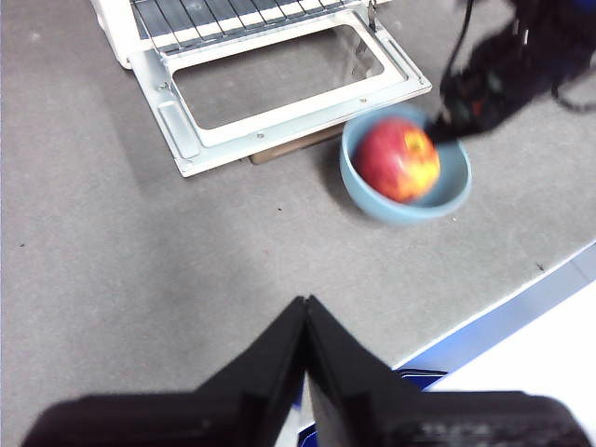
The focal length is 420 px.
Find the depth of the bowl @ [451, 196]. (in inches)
I'd say 15.9 inches.
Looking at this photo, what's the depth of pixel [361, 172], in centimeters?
Its depth is about 41.0 centimeters.
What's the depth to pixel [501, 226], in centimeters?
45.1 centimeters, roughly.
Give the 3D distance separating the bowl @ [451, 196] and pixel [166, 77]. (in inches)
I get 12.2 inches.
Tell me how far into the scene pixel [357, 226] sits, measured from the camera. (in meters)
It's roughly 0.431 meters from the lens.
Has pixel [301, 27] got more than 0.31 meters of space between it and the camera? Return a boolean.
true
